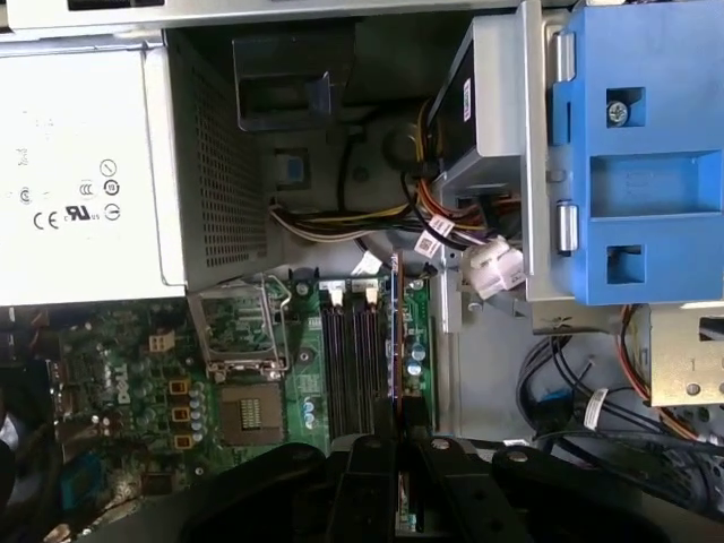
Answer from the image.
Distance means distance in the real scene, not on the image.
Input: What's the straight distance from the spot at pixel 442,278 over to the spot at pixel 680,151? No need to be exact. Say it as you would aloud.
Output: seven inches
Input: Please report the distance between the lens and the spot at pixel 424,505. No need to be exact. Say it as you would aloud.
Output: four inches
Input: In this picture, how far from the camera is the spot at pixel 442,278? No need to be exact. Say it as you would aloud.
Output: eleven inches
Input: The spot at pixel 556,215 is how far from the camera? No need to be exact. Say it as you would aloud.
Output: five inches
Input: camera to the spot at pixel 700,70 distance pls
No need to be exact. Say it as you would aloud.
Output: five inches
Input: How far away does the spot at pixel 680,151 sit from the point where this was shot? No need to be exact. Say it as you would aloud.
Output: five inches
